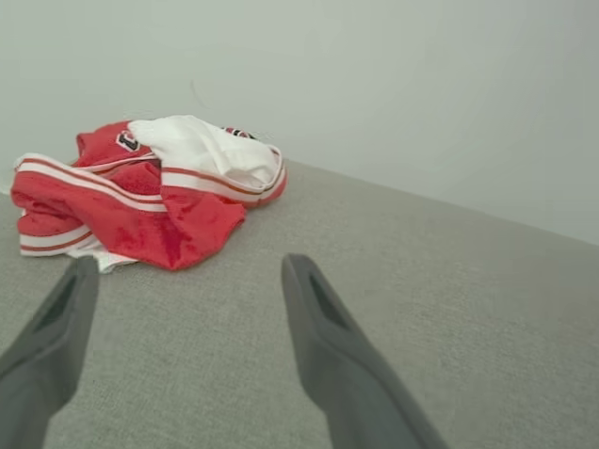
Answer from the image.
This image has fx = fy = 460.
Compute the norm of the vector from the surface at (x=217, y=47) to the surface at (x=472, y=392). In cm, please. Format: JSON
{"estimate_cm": 58.9}
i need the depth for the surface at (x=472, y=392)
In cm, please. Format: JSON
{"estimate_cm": 28.0}
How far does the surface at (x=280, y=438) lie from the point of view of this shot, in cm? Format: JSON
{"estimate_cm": 22.5}
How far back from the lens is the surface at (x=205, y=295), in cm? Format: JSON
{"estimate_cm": 29.3}
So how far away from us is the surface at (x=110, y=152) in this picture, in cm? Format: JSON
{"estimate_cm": 38.5}
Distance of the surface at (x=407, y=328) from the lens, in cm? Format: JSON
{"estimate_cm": 31.2}
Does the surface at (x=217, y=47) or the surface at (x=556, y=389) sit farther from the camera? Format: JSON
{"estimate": "surface at (x=217, y=47)"}
